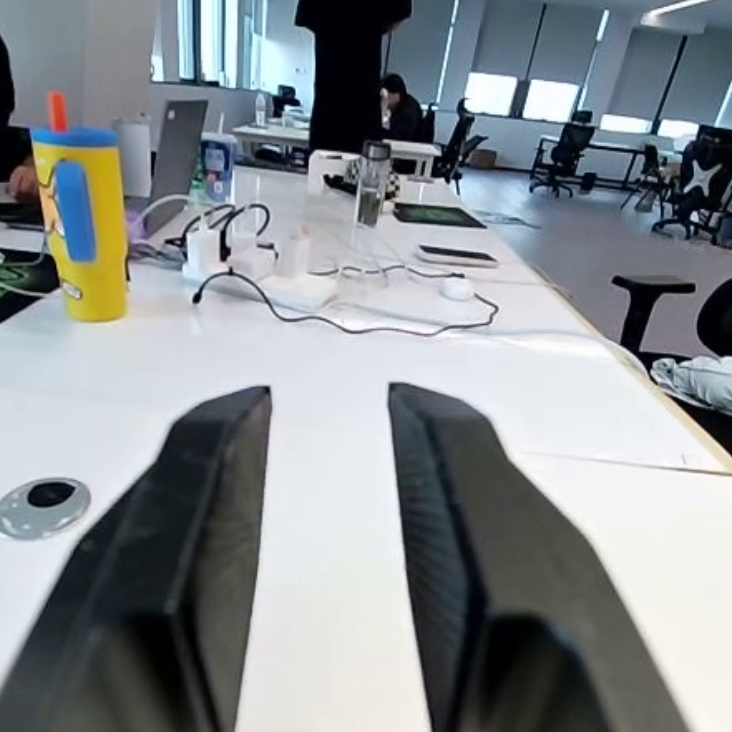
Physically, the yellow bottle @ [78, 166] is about 0.20 m in length.
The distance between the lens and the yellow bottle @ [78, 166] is 0.51 m.
